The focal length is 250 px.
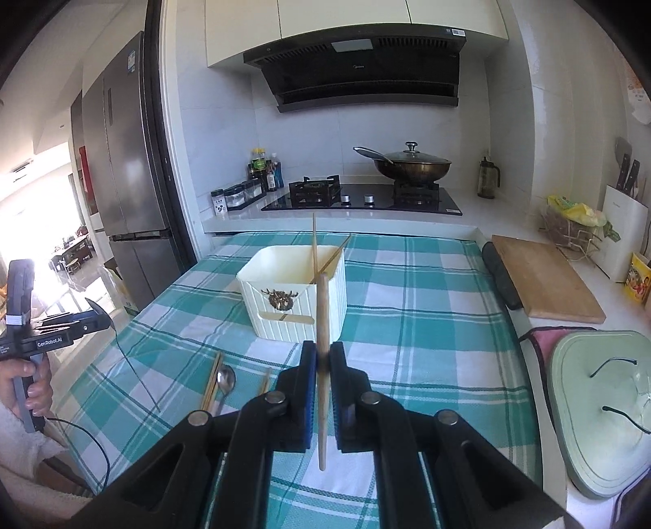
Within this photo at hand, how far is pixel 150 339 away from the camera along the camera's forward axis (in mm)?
448

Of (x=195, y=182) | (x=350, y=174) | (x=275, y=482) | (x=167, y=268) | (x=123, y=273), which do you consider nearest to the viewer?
(x=275, y=482)

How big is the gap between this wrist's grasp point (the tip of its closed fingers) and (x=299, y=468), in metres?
0.218

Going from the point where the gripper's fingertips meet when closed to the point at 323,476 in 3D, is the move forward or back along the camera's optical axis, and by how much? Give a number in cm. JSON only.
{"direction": "forward", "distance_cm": 9.7}

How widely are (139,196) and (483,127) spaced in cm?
169.6

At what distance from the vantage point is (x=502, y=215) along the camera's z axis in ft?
2.324

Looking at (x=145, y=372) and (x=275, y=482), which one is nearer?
(x=275, y=482)

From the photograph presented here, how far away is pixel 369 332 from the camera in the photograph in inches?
16.73

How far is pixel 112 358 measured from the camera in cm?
39.5

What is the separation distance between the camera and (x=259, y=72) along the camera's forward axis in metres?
1.005

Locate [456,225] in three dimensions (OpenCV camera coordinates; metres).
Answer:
(0.406, -0.169, 0.661)

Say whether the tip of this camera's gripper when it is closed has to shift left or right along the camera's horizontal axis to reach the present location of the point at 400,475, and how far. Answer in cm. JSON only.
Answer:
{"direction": "right", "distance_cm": 1.7}

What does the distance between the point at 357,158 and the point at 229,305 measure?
1.014 m

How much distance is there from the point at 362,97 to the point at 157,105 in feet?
2.902

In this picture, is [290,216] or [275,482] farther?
[290,216]

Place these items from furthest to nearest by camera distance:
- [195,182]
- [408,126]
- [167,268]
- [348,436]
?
[167,268] > [408,126] > [195,182] > [348,436]

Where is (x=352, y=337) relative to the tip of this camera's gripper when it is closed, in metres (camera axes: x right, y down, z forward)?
(0.053, 0.059, 0.292)

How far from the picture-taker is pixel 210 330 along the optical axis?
0.469 m

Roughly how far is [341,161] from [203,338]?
1111mm

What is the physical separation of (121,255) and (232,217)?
1.004 meters

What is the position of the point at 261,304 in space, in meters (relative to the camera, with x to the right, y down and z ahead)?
(-0.096, 0.037, 0.389)

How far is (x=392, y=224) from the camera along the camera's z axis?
2.394ft

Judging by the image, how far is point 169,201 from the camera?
2.808 feet

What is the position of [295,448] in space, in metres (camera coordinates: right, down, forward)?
(-0.008, 0.050, 0.063)

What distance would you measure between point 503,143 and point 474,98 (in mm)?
298

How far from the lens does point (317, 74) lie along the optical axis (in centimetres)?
83.7
